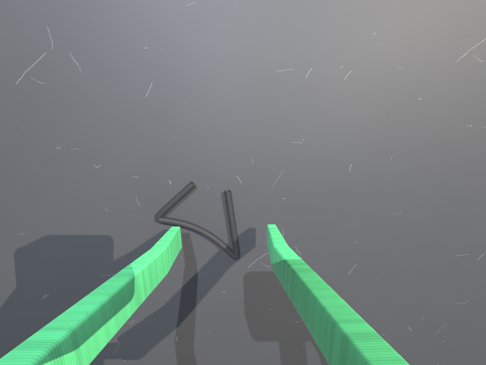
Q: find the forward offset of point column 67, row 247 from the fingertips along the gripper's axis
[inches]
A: 0.5 inches
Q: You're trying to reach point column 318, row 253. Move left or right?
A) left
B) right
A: B
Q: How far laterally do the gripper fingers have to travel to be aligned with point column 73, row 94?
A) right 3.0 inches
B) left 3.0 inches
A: B
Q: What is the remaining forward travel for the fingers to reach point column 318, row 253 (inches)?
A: 0.5 inches
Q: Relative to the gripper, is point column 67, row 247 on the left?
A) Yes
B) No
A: A
